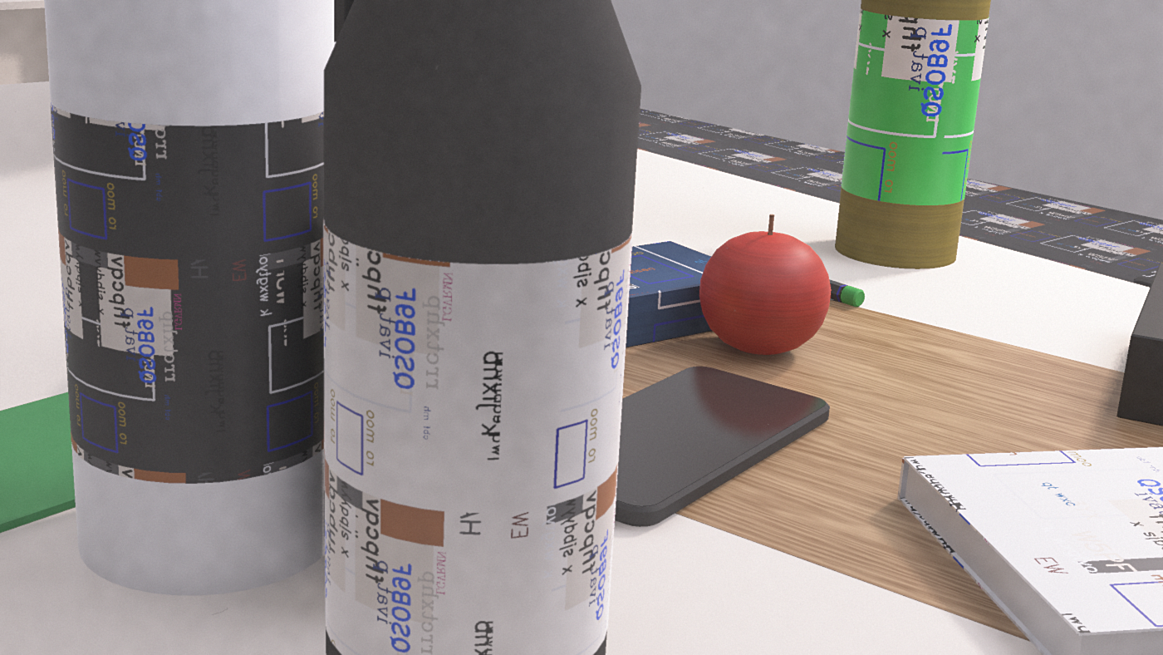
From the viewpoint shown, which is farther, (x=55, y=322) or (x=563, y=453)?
(x=55, y=322)

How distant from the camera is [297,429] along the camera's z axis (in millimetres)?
489

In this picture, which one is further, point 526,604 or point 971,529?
point 971,529

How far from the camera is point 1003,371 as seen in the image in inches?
29.02

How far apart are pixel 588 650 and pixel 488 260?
0.11m

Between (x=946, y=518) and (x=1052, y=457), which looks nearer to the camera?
(x=946, y=518)

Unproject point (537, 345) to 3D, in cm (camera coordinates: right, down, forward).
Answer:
(-1.0, 0.4, 34.3)

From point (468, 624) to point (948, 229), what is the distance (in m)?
0.62

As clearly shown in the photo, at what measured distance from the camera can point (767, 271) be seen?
0.71m

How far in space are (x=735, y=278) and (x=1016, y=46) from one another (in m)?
3.84

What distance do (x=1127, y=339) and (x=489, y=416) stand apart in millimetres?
551

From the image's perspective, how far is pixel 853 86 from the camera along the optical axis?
2.991ft

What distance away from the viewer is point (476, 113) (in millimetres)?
323

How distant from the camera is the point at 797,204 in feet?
3.47

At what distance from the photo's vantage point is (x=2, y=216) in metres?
0.92

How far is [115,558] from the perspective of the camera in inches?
19.25

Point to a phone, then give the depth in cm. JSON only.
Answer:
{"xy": [701, 437], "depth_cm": 61.5}

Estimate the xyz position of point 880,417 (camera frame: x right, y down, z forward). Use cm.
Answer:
(13.5, 4.0, 67.0)
